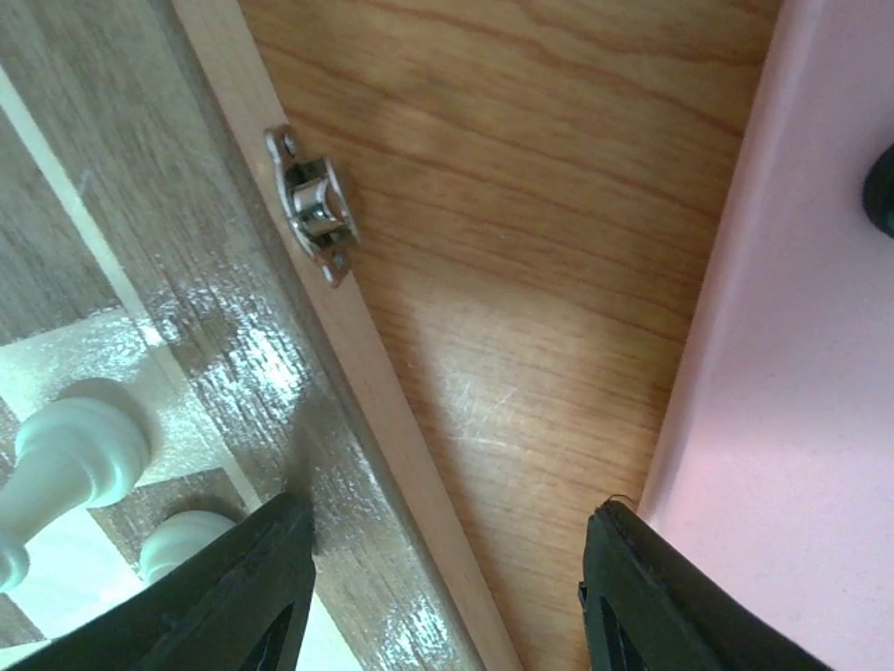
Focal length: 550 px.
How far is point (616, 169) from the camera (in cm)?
9.0
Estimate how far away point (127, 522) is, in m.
0.099
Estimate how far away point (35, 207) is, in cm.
7.5
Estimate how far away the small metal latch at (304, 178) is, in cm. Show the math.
Real size ≈ 2.6 cm
Edges: (283, 126), (343, 275)
Size in pixels = √((343 - 283)² + (275 - 126)²) = 161 px
Distance = focal length × real size / size in pixels = 550 × 2.6 / 161 = 8.9 cm
